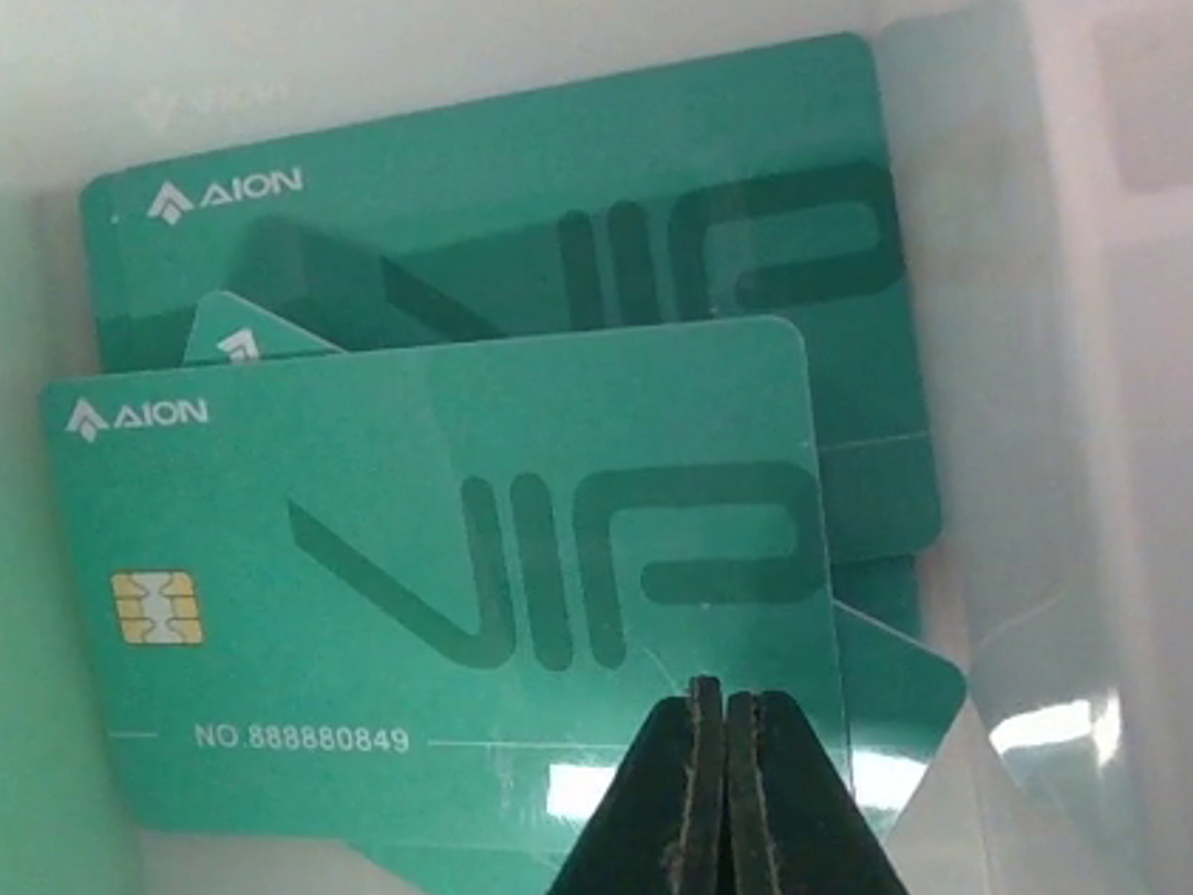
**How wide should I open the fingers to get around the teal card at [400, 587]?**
53 millimetres

